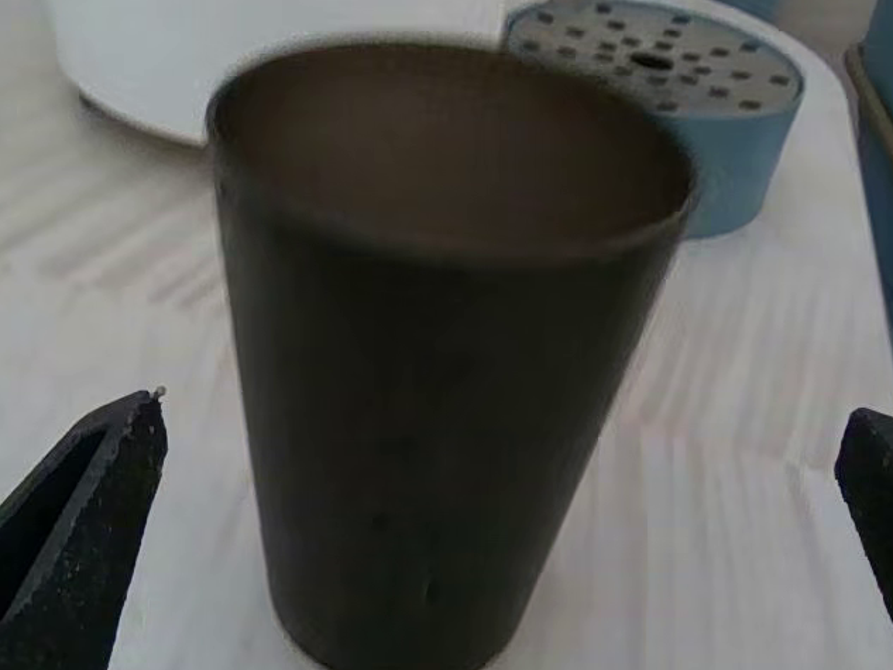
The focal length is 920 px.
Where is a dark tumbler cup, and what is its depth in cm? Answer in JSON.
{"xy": [457, 189], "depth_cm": 17.9}
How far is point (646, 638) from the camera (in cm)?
23.1
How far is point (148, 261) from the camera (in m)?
0.350
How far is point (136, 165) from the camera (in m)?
0.407
